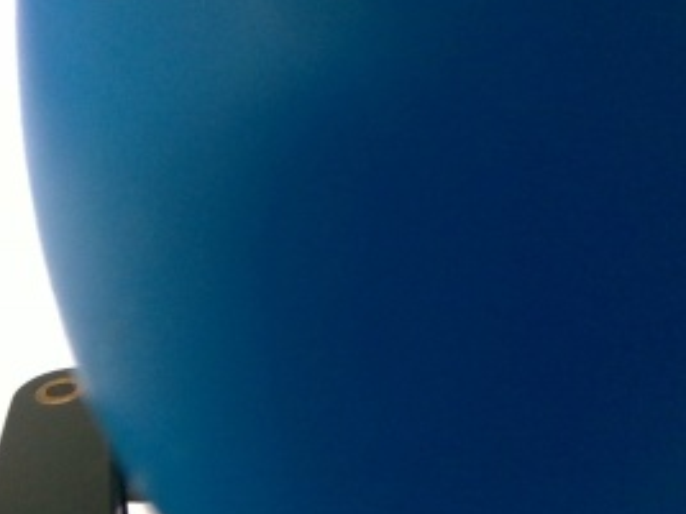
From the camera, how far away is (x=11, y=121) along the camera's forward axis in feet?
0.732

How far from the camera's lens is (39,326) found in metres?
0.173

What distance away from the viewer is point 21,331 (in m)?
0.172

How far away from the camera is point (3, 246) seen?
18.9 cm

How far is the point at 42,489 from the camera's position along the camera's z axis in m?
0.063
